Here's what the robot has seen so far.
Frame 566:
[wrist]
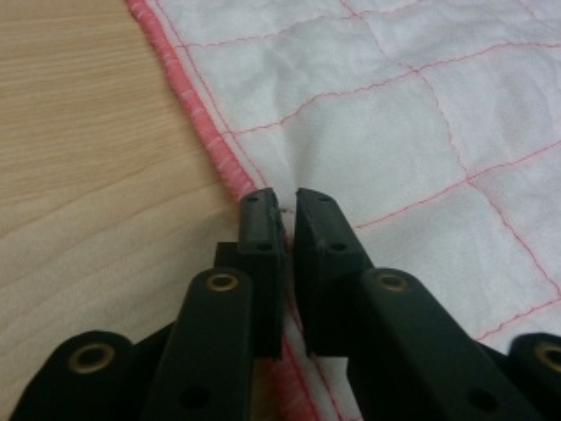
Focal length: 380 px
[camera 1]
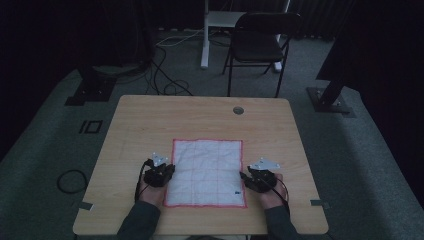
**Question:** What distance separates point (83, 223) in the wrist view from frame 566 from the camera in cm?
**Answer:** 10.3

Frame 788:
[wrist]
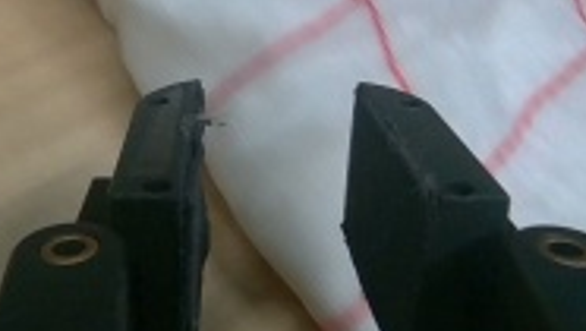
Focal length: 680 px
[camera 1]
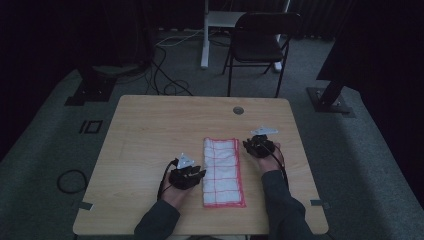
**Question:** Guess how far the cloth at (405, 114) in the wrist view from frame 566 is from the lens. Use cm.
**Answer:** 13.8

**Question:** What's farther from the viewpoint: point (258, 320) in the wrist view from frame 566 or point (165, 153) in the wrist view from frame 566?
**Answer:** point (165, 153) in the wrist view from frame 566

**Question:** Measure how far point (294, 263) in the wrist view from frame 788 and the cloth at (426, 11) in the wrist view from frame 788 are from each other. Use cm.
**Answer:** 8.6

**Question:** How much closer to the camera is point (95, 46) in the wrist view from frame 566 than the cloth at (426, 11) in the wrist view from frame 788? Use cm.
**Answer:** 4.5

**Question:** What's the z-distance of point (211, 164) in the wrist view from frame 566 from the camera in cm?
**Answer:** 11.9

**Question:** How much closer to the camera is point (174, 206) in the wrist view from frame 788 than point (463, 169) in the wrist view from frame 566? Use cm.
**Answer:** 5.9

